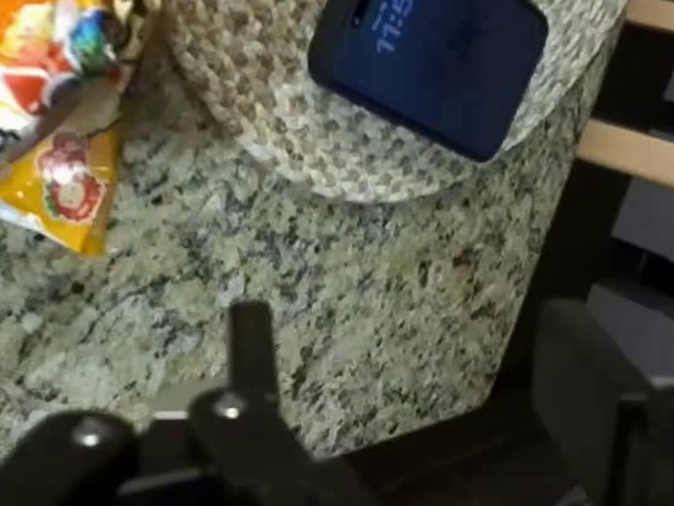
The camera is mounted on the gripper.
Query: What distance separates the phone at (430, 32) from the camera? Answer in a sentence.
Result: The image puts the phone at (430, 32) at a depth of 36.3 cm.
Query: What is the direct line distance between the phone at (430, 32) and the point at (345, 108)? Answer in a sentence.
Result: The point at (345, 108) lies at a distance from the phone at (430, 32) of about 4.5 cm.
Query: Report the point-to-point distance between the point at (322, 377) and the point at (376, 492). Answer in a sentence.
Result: The straight-line distance between the point at (322, 377) and the point at (376, 492) is 159.6 cm.
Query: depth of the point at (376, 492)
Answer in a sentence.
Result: The estimated depth of the point at (376, 492) from the camera is 195.4 cm.
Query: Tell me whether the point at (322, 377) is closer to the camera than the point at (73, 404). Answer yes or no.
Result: No
